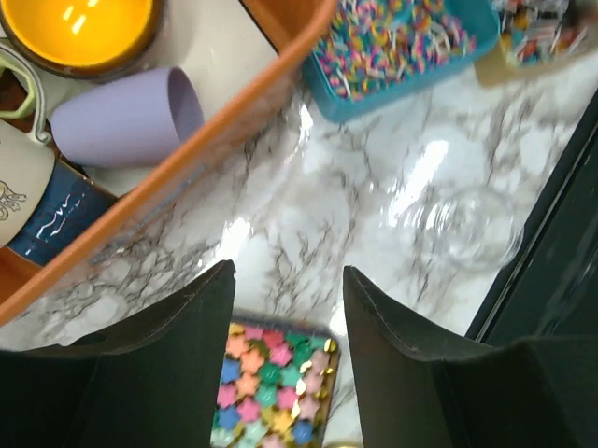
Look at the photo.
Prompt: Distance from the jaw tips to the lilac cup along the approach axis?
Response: around 0.157m

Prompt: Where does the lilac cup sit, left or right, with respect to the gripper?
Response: left

